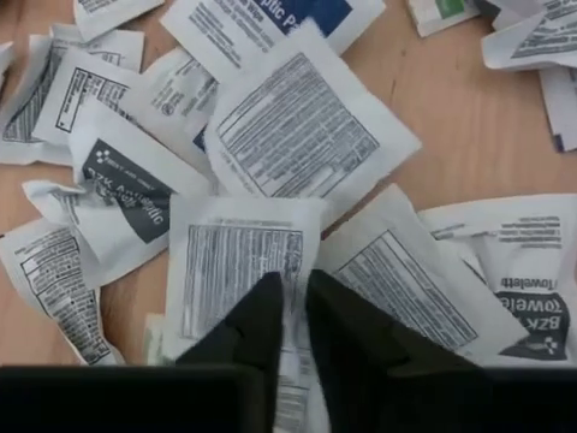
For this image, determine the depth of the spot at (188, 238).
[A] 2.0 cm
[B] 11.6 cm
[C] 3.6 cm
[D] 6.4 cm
[B] 11.6 cm
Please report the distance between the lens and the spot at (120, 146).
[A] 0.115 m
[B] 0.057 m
[A] 0.115 m
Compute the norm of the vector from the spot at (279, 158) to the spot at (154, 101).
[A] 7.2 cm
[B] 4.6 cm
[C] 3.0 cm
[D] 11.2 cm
[B] 4.6 cm
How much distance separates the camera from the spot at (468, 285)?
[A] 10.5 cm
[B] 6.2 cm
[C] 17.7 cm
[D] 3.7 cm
[A] 10.5 cm
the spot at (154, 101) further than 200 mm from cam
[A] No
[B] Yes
[A] No
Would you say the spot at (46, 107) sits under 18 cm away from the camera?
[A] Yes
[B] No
[A] Yes
